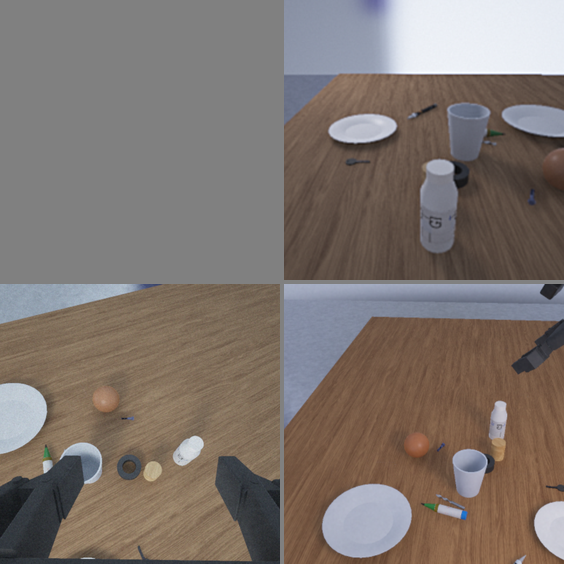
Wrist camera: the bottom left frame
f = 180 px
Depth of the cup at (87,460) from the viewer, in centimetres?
44.0
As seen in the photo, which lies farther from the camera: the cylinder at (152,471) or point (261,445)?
point (261,445)
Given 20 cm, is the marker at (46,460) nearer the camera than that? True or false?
False.
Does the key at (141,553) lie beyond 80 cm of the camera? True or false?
False.
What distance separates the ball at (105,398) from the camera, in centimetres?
44.6
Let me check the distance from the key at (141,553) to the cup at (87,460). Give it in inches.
8.9
